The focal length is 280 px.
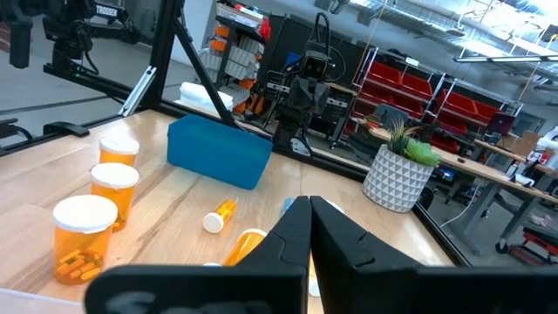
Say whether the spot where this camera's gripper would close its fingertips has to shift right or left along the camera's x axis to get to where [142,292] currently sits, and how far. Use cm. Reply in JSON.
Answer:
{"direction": "left", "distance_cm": 2.8}

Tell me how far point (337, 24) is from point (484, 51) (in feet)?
7.438

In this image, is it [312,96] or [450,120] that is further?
[450,120]

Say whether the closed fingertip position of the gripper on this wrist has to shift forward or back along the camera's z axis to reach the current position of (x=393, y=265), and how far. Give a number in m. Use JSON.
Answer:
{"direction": "back", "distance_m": 0.053}

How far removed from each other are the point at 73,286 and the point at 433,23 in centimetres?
533.5

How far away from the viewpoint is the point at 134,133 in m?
0.572

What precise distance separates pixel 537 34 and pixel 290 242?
5.705 meters

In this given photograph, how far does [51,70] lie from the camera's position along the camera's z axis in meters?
0.716

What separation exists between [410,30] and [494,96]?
165.9cm

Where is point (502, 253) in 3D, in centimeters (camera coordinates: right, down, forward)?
(227.2, 96.3, 286.2)

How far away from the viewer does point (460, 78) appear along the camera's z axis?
14.661ft

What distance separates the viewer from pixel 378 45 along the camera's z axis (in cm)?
458.2

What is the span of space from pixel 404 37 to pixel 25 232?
5.197m

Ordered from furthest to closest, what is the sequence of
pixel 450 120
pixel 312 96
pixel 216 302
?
pixel 450 120 > pixel 312 96 > pixel 216 302

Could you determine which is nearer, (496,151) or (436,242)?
(436,242)

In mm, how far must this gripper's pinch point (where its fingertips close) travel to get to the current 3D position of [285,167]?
573

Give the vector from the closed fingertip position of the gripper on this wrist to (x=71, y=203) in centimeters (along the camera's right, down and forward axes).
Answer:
(-18.7, 1.9, 12.7)

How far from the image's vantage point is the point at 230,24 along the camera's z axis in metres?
2.551

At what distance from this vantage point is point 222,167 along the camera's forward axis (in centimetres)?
49.1

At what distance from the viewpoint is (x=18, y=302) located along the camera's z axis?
216 mm

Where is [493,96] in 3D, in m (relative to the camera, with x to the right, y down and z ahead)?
(3.319, -0.978, 4.370)

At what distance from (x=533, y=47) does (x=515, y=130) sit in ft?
4.000

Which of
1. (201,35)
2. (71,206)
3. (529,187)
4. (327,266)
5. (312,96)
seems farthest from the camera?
(201,35)

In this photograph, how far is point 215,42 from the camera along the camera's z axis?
101.78 inches

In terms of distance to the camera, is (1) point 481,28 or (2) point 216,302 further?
(1) point 481,28

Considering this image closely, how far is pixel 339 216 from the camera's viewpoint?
85mm

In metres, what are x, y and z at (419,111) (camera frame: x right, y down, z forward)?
(1.922, -0.659, 3.881)
